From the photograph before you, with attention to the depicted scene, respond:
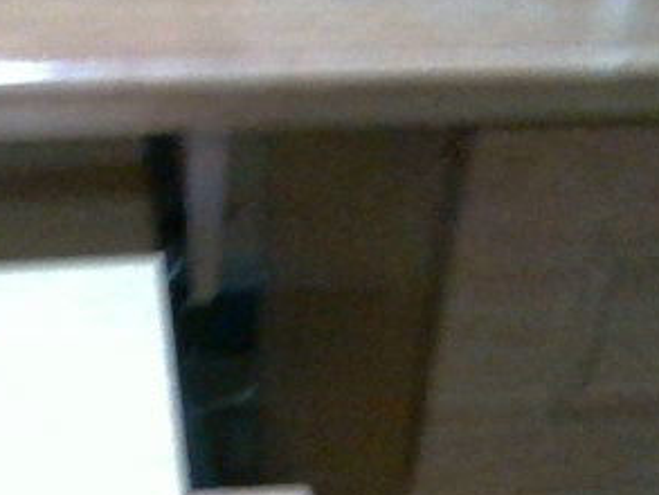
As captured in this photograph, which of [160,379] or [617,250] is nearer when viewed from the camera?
[160,379]

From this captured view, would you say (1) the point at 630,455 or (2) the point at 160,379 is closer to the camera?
(2) the point at 160,379

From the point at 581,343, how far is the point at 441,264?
3.25 inches

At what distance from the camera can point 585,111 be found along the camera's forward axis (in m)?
0.39

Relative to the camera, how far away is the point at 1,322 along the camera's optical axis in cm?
31.2

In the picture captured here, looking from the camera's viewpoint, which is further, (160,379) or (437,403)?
(437,403)

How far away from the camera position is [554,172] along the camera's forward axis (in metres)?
0.41

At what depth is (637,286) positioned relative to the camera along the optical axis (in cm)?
44.1

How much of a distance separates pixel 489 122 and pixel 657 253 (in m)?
0.11

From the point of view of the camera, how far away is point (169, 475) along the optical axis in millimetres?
240

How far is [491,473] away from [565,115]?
0.623 ft

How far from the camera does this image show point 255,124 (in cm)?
35.6

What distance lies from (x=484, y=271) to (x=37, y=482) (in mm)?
246

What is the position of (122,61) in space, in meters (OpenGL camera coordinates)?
(-0.078, 0.070, -0.342)

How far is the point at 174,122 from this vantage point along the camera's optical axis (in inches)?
13.51

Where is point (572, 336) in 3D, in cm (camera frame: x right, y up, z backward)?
(11.4, -4.3, -44.6)

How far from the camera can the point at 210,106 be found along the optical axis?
34.6 cm

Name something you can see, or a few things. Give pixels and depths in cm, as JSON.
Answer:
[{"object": "pale wooden pull-out shelf", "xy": [55, 390], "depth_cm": 27.5}]
